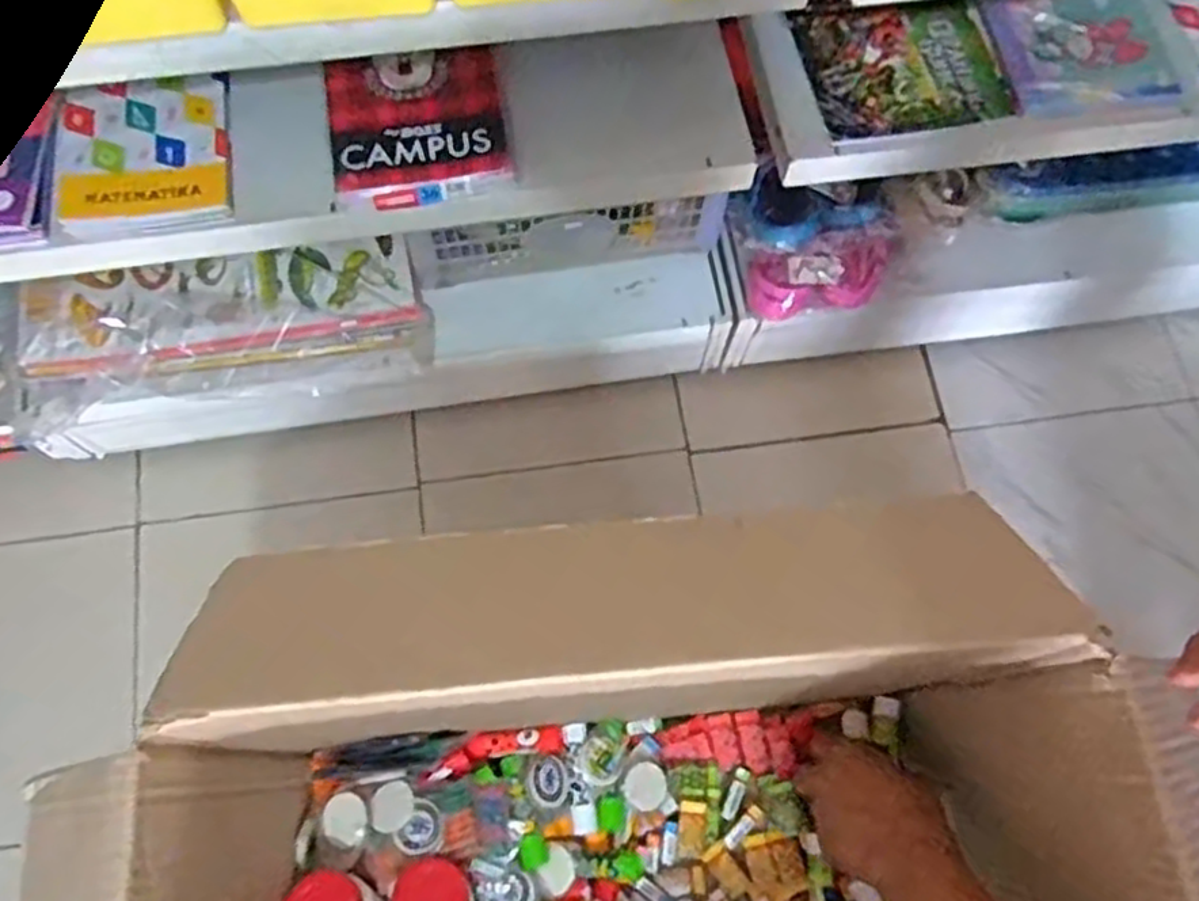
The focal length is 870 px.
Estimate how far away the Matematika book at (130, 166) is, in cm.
86.6
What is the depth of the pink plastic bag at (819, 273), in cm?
110.2
